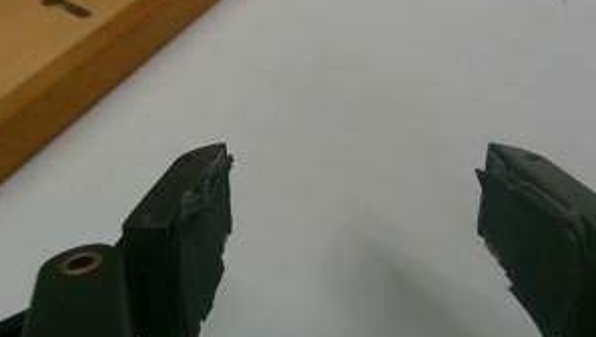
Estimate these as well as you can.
- What is the distance between the camera and pixel x=61, y=173? Give it in centimeters.
- approximately 17 cm
- What is the distance between the camera and the board near x=95, y=21? Give it in centimeters.
- approximately 18 cm
- What is the distance between the camera and pixel x=149, y=285? Give it in centimeters.
- approximately 7 cm
- What is the distance between the camera and pixel x=19, y=153? Give it in centimeters.
- approximately 16 cm
- What is the distance between the camera and pixel x=51, y=219? Give it in centimeters.
- approximately 15 cm
